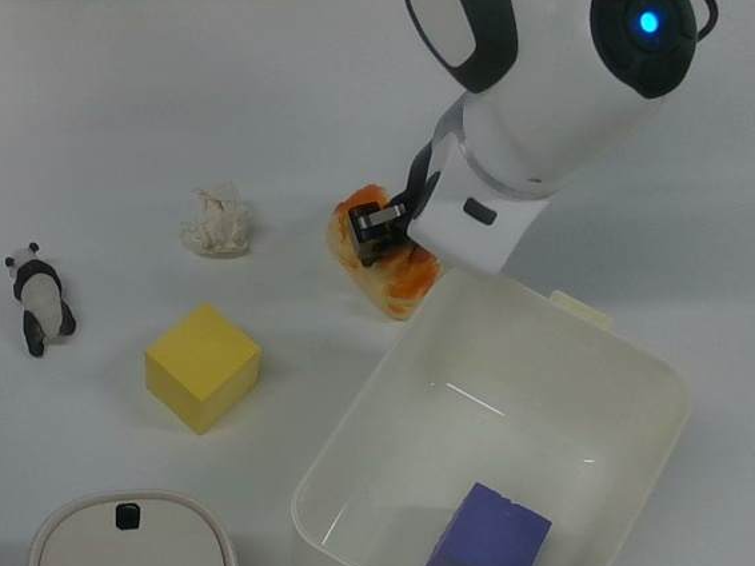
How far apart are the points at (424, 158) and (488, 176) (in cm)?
8.4
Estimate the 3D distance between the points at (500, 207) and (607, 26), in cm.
14.9
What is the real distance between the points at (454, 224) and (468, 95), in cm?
8.1
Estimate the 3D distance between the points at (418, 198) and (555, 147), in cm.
15.3
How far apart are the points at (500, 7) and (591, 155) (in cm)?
10.2
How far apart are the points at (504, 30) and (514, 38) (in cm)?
0.7
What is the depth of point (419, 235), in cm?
75.6
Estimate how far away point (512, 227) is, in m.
0.752
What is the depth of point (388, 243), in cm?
90.6
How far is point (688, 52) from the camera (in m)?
0.639
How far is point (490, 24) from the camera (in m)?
0.664
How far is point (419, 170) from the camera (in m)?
0.820
